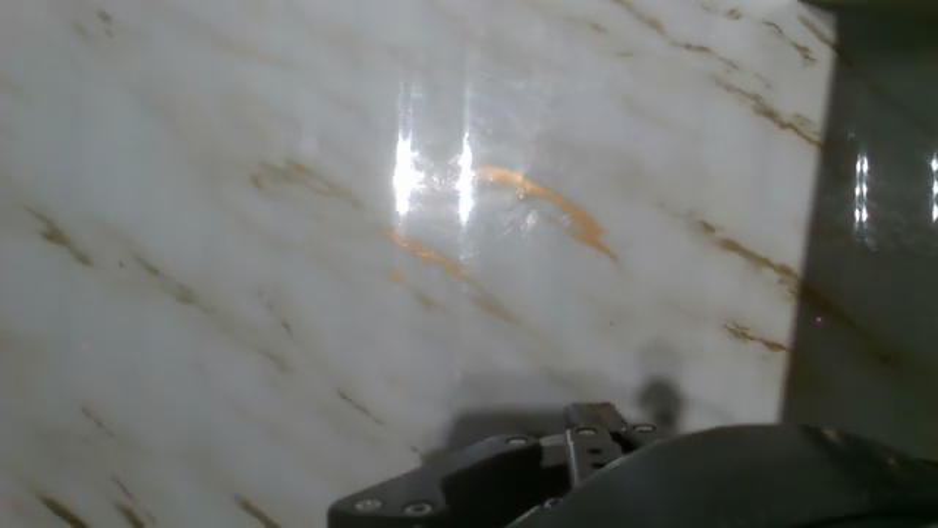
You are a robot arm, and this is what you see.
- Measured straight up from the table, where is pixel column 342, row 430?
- around 0 mm
